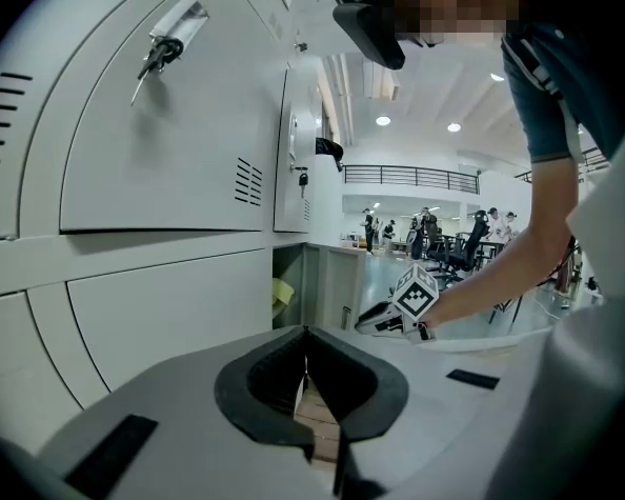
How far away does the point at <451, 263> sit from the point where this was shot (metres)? about 1.96 m
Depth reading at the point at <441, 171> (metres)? about 5.59 m
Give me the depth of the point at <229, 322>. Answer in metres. about 0.20 m
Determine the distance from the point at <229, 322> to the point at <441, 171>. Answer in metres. about 8.76 m
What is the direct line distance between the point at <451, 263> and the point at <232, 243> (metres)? about 2.82 m
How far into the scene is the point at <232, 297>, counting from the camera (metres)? about 0.21 m
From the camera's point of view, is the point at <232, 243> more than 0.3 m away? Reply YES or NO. NO
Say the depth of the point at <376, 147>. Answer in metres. about 6.13 m
